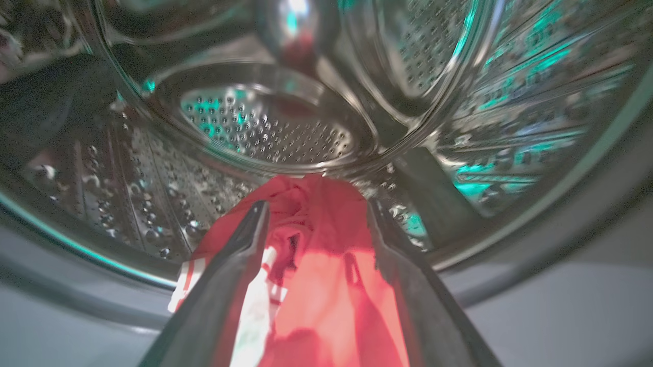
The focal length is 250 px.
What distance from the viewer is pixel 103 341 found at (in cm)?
11.9

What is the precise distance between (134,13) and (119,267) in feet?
0.89

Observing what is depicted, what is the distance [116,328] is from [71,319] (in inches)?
0.84

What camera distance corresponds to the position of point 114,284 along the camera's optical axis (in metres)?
0.14

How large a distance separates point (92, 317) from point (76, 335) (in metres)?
0.01

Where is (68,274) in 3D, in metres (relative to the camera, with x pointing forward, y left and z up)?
(0.124, 0.134, -0.052)

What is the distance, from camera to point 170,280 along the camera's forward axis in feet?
0.54

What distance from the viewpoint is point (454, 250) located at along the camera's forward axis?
16.4 centimetres

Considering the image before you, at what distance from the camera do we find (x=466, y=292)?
0.480 ft

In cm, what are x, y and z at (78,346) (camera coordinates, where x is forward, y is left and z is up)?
(11.0, 11.6, -8.1)

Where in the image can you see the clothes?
(326,295)

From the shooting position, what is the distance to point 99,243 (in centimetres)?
14.6

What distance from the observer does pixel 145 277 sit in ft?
0.51

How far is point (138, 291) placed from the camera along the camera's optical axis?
0.486 feet
